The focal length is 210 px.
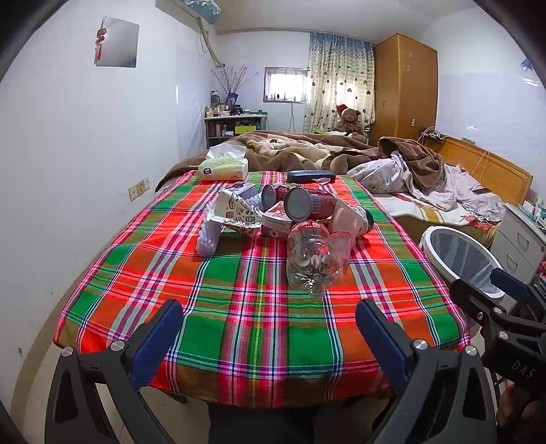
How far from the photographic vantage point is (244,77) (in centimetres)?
217.1

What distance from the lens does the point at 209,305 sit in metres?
0.22

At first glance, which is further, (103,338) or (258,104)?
(258,104)

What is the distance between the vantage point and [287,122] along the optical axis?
2.51 meters

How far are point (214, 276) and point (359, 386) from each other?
21.6 centimetres

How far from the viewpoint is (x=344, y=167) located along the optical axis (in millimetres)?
767

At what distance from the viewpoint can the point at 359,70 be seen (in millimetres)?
1902

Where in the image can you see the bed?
[307, 153]

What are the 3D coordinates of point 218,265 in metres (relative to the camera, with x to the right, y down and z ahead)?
(-0.071, 0.036, 0.277)

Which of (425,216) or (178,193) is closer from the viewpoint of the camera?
(178,193)

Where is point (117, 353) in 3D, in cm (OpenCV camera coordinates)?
(-5.9, 4.4, 5.6)

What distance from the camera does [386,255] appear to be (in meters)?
0.31

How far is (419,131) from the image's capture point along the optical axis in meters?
1.64

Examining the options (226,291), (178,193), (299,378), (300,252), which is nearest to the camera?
(299,378)

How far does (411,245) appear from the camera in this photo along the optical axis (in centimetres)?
33.1

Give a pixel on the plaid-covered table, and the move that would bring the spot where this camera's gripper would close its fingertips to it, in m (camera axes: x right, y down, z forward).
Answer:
(259,307), offset (-0.012, 0.040, 0.093)

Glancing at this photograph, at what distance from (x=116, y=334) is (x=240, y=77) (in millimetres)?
3031

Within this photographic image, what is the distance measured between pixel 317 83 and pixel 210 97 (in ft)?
4.56

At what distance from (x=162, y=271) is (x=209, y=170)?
0.38 metres
